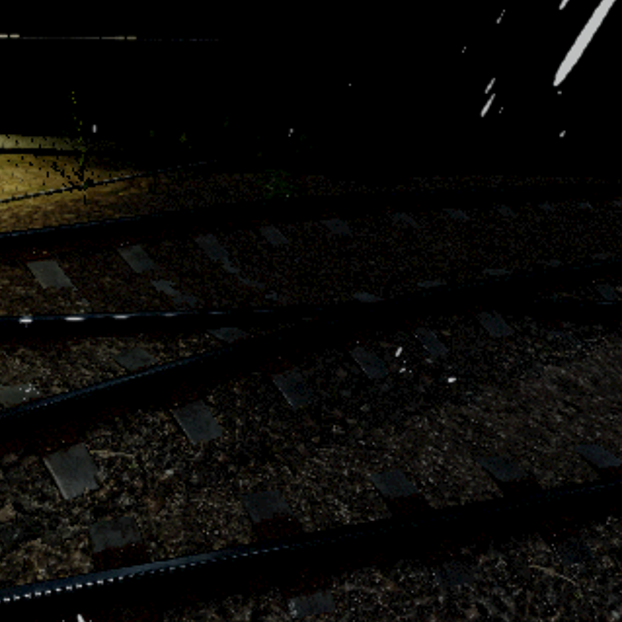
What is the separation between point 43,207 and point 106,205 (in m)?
0.58

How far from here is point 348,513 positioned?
3133mm

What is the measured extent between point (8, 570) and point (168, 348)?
1.85 metres

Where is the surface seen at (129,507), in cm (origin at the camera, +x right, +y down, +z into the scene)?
(-89, 98, 293)

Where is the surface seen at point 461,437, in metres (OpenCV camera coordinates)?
(0.95, 0.83, 3.91)

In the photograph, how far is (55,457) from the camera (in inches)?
119

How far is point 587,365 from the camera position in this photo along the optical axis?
5057mm

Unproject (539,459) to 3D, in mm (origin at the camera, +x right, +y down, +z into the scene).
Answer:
(1416, 947, 3829)

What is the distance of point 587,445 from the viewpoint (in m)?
4.05

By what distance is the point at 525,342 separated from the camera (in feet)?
16.8

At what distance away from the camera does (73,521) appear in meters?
2.78

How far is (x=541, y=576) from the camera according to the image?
9.76 ft

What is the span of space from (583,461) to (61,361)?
3325mm

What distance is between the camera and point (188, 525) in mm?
2890

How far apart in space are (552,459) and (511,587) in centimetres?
118

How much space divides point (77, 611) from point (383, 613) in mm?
1297

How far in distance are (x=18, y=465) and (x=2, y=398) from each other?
541mm

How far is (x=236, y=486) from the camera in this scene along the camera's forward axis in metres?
3.19
